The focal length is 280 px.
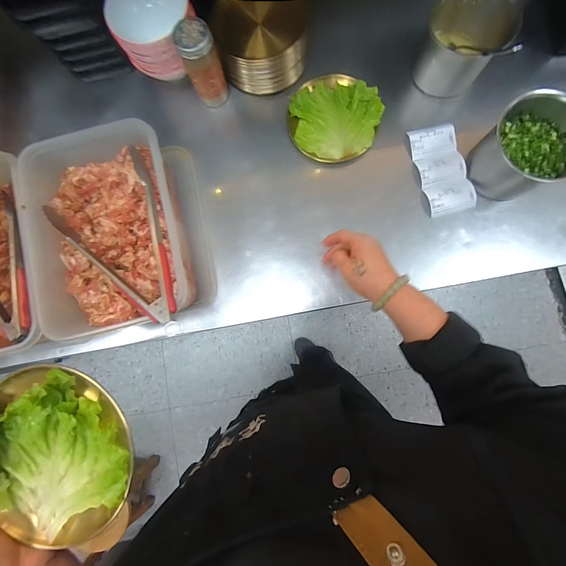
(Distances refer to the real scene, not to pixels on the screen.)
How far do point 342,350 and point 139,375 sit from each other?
36.91 inches

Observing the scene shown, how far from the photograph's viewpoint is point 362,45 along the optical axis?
0.54 m

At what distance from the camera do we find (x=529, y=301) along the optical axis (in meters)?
1.23

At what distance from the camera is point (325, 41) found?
530 millimetres

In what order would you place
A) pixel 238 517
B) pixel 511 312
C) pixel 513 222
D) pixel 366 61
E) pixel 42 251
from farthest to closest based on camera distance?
pixel 511 312 → pixel 366 61 → pixel 513 222 → pixel 42 251 → pixel 238 517

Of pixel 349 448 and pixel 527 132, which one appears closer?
pixel 349 448

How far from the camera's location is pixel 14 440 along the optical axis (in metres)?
0.28

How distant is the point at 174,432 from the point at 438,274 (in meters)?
1.28

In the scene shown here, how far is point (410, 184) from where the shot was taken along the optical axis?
49.6 cm

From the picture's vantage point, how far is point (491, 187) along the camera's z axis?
18.76 inches

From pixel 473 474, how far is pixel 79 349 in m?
0.59

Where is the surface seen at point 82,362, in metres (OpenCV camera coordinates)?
(-0.921, 0.365, 1.289)

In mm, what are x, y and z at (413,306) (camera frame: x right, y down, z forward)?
(146, 27, 314)

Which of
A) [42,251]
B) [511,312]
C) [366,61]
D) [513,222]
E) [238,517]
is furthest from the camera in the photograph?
[511,312]

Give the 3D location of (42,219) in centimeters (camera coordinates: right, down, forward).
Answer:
(-36.2, -9.5, 42.2)

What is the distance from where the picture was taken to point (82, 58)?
51.5 cm

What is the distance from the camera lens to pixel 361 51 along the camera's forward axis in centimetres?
53.6

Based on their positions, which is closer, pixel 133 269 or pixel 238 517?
pixel 238 517

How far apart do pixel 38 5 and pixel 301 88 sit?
414mm

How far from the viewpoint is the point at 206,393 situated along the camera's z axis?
1.27 m

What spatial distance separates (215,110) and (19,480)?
23.82 inches

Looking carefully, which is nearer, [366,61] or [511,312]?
[366,61]

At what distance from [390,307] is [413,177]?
29.4 cm
